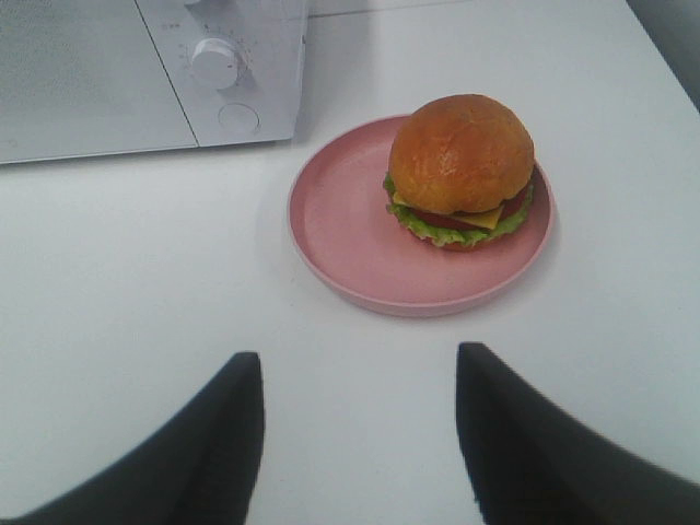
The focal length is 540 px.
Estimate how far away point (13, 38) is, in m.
0.43
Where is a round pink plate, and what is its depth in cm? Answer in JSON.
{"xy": [351, 243], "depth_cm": 44.2}
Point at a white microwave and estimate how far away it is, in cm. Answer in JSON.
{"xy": [105, 77], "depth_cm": 45.9}
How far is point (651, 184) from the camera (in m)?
0.46
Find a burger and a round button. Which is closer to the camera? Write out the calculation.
Burger: at (457, 183), depth ≈ 36.5 cm
Round button: at (238, 119), depth ≈ 49.6 cm
Comparison: 36.5 < 49.6
Closer: burger
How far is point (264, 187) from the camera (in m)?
0.50
